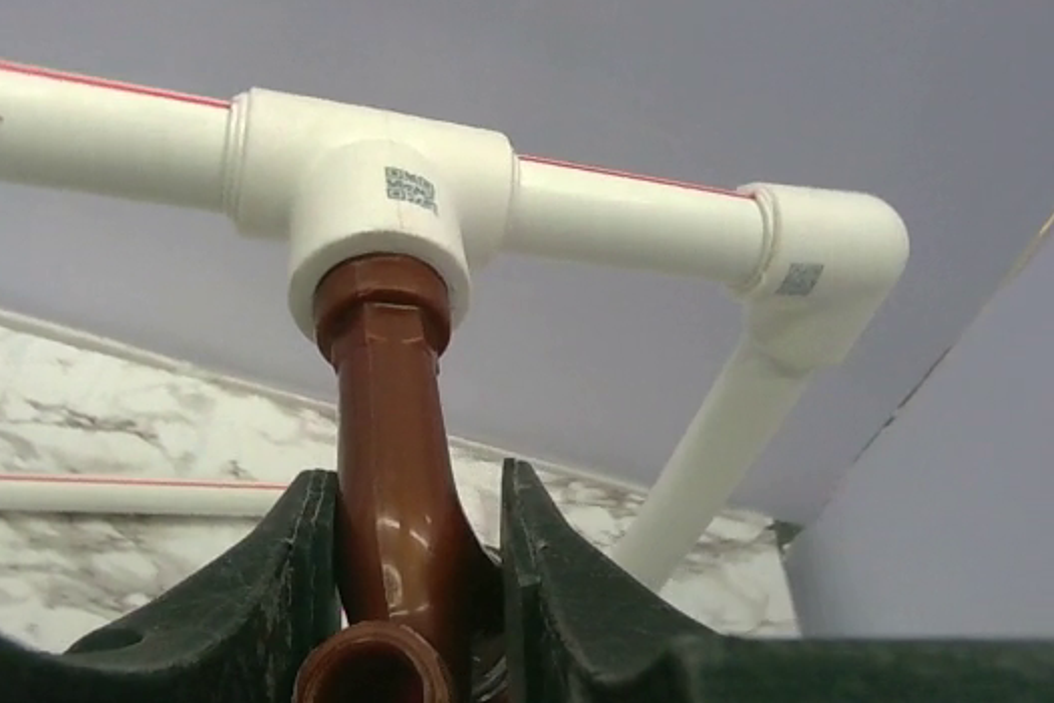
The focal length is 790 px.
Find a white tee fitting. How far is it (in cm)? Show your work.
Pixel: (348, 181)
Edges: (225, 203), (496, 250)
Size in pixels = √((496 − 225)² + (250 − 203)²) = 275 px
Real size ≈ 6.0 cm
Distance = focal length × real size / size in pixels = 790 × 6.0 / 275 = 17.2 cm
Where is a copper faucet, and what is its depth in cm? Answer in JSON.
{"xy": [400, 693], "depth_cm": 9.6}
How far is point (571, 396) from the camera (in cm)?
65.0
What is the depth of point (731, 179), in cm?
51.8
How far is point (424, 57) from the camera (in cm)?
48.9
